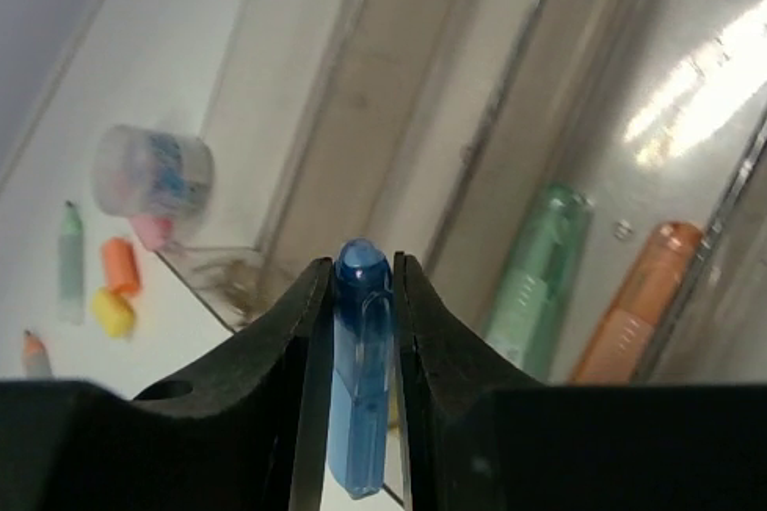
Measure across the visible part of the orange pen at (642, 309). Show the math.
Physical span ≈ 1.8 cm
Endpoints: (617, 295), (661, 319)
Apparent span = √((661 − 617)² + (319 − 295)²) = 50 px
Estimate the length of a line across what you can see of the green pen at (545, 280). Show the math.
Physical span ≈ 2.7 cm
Endpoints: (505, 269), (570, 288)
Apparent span = √((570 − 505)² + (288 − 269)²) = 68 px
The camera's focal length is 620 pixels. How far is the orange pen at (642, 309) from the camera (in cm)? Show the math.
Distance = focal length × physical span / apparent span = 620 × 1.8 / 50 = 22.3 cm
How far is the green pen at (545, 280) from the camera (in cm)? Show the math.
Distance = focal length × physical span / apparent span = 620 × 2.7 / 68 = 24.6 cm
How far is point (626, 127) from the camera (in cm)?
23.9
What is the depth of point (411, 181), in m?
0.306
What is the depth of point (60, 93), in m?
0.579
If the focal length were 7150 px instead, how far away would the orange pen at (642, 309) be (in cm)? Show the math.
Distance = focal length × physical span / apparent span = 7150 × 1.8 / 50 = 257.4 cm
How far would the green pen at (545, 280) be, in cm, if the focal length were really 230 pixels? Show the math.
Distance = focal length × physical span / apparent span = 230 × 2.7 / 68 = 9.1 cm
